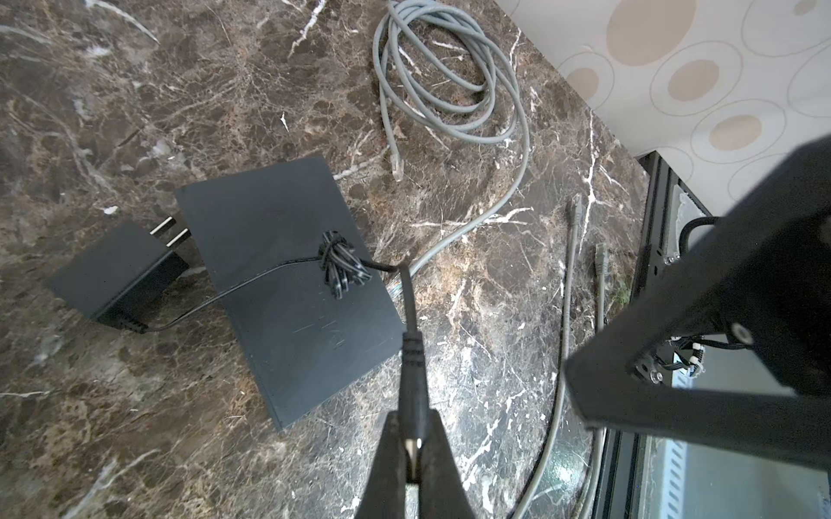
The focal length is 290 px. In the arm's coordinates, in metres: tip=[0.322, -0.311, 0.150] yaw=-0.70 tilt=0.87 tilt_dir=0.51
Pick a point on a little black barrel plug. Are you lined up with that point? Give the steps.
Little black barrel plug: pixel (413, 377)
Going straight down, the gripper lands at: (336, 394)
Error right in the image ≈ -0.005 m (as if seen from straight overhead; perspective puts the point's pixel right of the landing spot)
Error up in the image ≈ 0.014 m
Image right, in the arm's axes = (cos(yaw), sin(yaw)) = (cos(-0.70), sin(-0.70)) = (0.765, -0.644)
Image up, in the arm's axes = (-sin(yaw), cos(yaw)) = (0.644, 0.765)
Move = error right * image right + error up * image up = -0.005 * (0.765, -0.644) + 0.014 * (0.644, 0.765) = (0.005, 0.014) m
New position = tip + move = (0.322, -0.311) + (0.005, 0.014) = (0.327, -0.297) m
Length of the move = sqrt(0.005^2 + 0.014^2) = 0.015 m
Lined up (within 0.02 m)? 0.015 < 0.02, so yes
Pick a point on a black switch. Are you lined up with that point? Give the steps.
Black switch: pixel (288, 292)
Going straight down, the gripper lands at: (336, 394)
Error right in the image ≈ -0.041 m
Error up in the image ≈ 0.062 m
Image right, in the arm's axes = (cos(yaw), sin(yaw)) = (cos(-0.70), sin(-0.70)) = (0.765, -0.644)
Image up, in the arm's axes = (-sin(yaw), cos(yaw)) = (0.644, 0.765)
Move = error right * image right + error up * image up = -0.041 * (0.765, -0.644) + 0.062 * (0.644, 0.765) = (0.009, 0.074) m
New position = tip + move = (0.322, -0.311) + (0.009, 0.074) = (0.331, -0.237) m
Length of the move = sqrt(0.009^2 + 0.074^2) = 0.075 m
Lined up (within 0.02 m)? 0.075 >= 0.02, so no
